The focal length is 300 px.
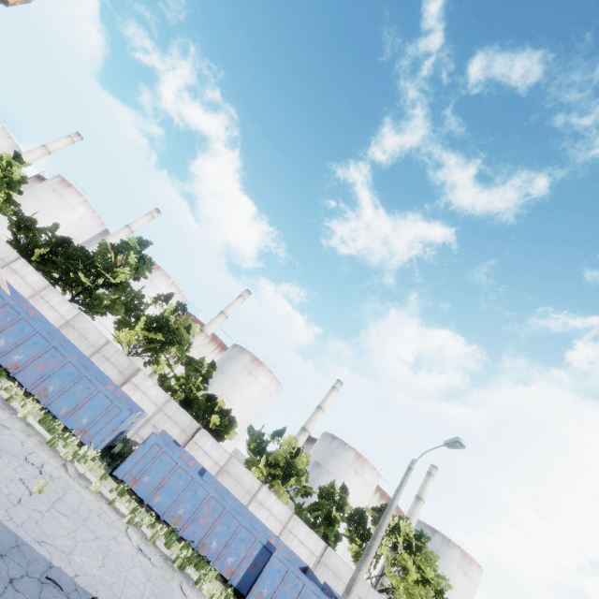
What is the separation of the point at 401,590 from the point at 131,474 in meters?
23.1

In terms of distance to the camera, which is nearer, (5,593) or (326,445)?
(5,593)

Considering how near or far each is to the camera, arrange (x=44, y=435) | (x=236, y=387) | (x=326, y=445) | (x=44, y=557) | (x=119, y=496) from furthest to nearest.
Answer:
(x=326, y=445) → (x=236, y=387) → (x=119, y=496) → (x=44, y=435) → (x=44, y=557)

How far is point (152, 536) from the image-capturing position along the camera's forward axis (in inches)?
432

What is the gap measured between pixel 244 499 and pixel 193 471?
8357 millimetres

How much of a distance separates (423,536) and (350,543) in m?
6.86

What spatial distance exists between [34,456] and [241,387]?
4234 centimetres

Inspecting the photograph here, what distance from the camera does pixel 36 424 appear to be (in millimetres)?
11344

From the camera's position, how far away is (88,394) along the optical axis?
44.9 feet

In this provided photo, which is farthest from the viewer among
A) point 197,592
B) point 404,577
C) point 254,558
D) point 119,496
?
point 404,577

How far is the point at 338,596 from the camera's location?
17.4 metres

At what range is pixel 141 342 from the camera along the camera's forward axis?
1005 inches

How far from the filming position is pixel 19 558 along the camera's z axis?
238 inches

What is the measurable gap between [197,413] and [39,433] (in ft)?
47.3

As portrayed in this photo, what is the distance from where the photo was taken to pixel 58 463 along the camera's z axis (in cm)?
1048

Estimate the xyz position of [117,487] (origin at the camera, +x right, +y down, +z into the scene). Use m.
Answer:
(-7.46, 7.69, 12.27)

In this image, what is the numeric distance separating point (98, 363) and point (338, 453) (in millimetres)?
45052

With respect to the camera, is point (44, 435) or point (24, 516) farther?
point (44, 435)

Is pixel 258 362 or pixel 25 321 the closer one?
pixel 25 321

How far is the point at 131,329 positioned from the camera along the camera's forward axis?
968 inches

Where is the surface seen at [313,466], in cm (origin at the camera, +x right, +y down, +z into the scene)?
(241, 2965, 5316)

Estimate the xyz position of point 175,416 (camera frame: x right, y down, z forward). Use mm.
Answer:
(-8495, 7982, 20516)

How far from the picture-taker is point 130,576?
8383mm
